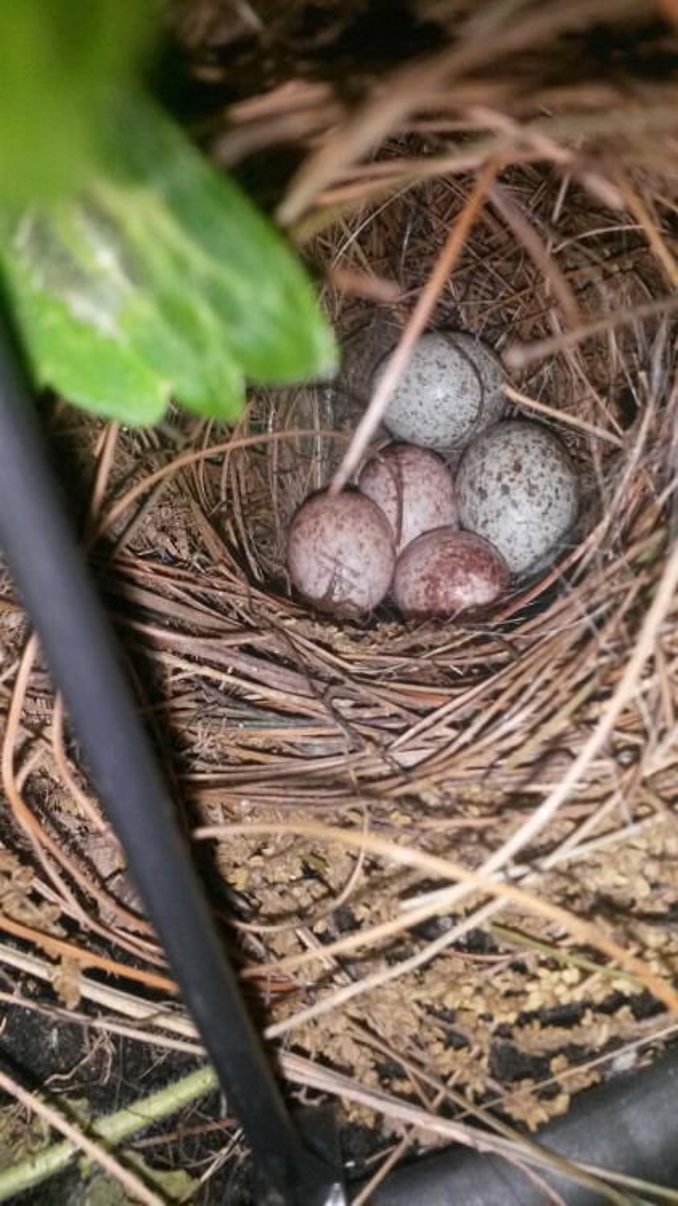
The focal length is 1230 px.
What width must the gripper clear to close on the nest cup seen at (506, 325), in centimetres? 7.1 cm
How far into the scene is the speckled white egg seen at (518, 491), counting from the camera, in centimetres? 17.1 cm
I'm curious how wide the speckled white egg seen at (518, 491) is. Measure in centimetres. 1.7 cm
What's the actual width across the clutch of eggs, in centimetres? 3.7 cm
